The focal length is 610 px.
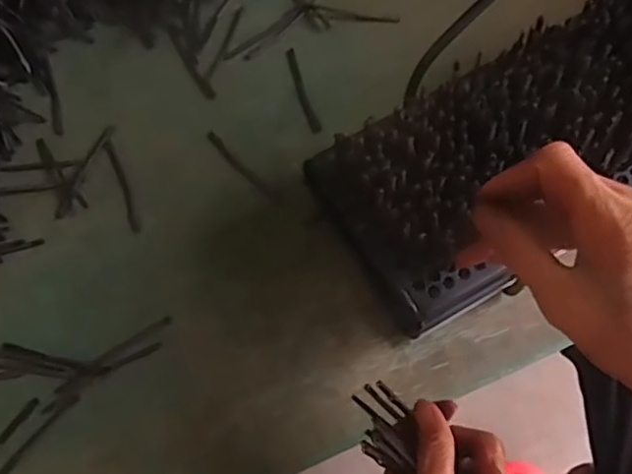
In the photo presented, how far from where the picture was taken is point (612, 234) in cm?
26.2

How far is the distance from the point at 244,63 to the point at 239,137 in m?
0.084

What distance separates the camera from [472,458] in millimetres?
364

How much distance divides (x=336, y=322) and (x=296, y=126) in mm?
187

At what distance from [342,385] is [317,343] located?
0.037 meters

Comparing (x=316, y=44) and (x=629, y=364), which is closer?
(x=629, y=364)

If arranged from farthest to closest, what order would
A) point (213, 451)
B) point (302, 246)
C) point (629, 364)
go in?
point (302, 246), point (213, 451), point (629, 364)

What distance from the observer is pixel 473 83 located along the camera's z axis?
41.8 cm

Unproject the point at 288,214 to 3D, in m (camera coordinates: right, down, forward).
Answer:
(-0.023, -0.019, 0.512)

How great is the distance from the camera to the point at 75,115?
0.563 m

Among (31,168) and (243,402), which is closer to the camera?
(243,402)

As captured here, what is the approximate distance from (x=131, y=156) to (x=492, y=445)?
15.09 inches

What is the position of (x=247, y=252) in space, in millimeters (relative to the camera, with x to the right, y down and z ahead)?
(-57, 13, 505)

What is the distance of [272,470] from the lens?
44.7 centimetres

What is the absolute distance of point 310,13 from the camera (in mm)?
595

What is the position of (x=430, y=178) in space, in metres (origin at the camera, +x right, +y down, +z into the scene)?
(0.074, -0.038, 0.393)

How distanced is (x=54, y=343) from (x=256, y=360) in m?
0.161

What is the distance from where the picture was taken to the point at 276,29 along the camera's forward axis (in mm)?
594

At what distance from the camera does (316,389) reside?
45.9cm

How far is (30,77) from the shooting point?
0.585m

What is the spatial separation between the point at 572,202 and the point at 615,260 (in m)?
0.031

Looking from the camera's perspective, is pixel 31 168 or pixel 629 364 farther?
pixel 31 168

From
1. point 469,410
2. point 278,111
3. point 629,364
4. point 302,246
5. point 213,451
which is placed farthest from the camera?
point 469,410
